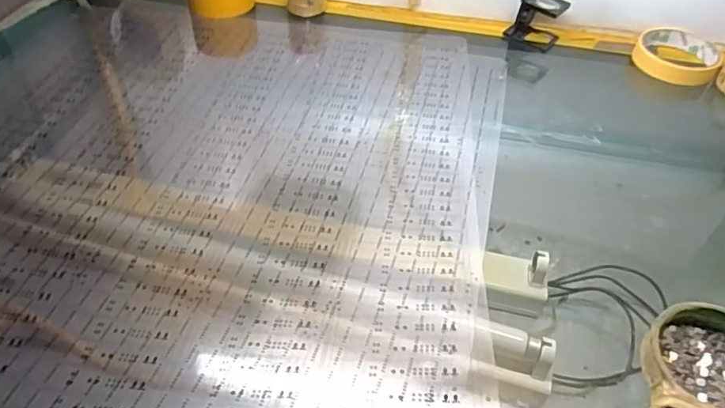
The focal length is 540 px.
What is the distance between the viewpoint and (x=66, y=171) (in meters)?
0.45

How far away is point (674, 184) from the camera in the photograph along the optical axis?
751 millimetres

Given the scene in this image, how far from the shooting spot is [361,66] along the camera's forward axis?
59.3 centimetres

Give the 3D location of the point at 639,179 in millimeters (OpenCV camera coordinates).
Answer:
(376, -34, 758)

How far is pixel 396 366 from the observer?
1.037ft

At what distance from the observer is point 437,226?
427 mm

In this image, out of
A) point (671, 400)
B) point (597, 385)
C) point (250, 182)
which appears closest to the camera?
point (671, 400)

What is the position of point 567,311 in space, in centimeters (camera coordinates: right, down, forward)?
(21.8, 11.4, 59.2)

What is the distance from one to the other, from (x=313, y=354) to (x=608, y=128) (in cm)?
62.7

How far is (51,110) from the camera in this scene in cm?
50.3

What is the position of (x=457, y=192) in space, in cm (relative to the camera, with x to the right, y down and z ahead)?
(7.9, -1.0, 45.9)

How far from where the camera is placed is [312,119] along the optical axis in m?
0.52

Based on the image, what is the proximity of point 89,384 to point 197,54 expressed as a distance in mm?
396

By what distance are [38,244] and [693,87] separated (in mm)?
679

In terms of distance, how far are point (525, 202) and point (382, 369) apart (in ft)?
1.46

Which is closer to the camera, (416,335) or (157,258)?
(416,335)

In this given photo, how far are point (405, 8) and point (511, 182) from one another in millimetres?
265

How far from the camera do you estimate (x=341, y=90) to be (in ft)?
1.83

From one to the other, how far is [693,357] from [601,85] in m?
0.49

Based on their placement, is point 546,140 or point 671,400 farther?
point 546,140

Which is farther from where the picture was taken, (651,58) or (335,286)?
(651,58)

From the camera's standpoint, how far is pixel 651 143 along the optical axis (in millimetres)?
786

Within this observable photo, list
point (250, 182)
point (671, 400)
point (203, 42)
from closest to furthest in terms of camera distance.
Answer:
point (671, 400)
point (250, 182)
point (203, 42)
